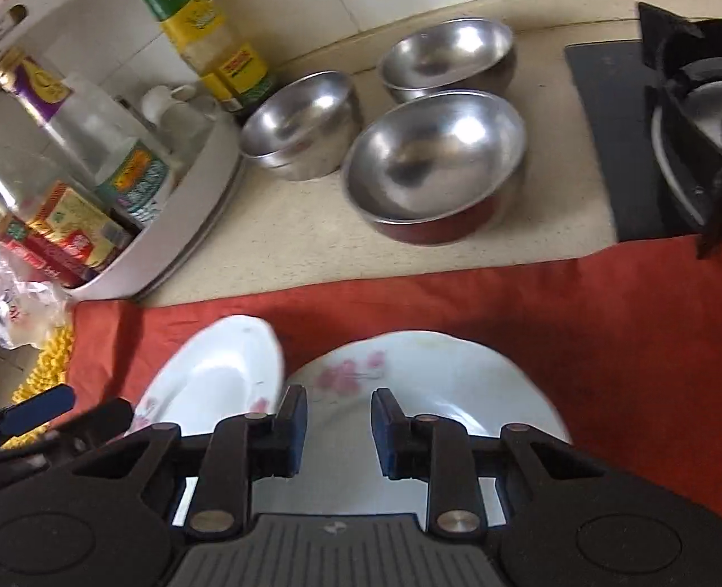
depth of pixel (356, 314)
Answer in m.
0.251 m
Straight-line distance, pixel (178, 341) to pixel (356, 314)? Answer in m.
0.168 m
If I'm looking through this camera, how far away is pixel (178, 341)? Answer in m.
0.325 m
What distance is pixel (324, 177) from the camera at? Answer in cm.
35.0 cm
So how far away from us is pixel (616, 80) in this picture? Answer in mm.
251 mm
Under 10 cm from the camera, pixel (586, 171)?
No
